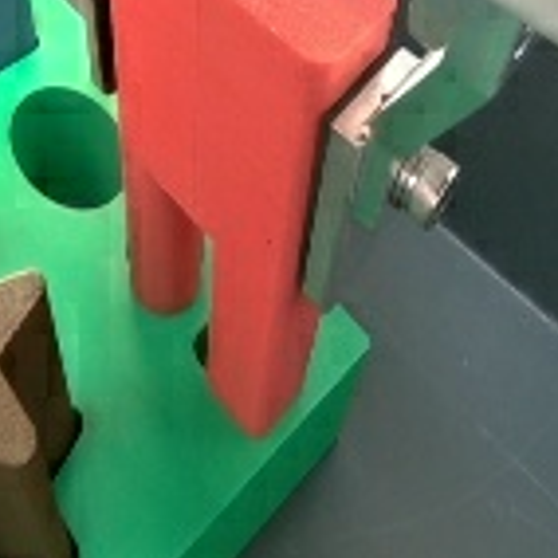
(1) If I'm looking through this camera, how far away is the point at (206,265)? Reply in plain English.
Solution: Estimated at 0.202 m.
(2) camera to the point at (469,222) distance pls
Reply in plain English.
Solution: The point at (469,222) sits about 0.283 m away.
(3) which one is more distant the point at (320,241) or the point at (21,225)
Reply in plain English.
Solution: Looks like the point at (21,225).
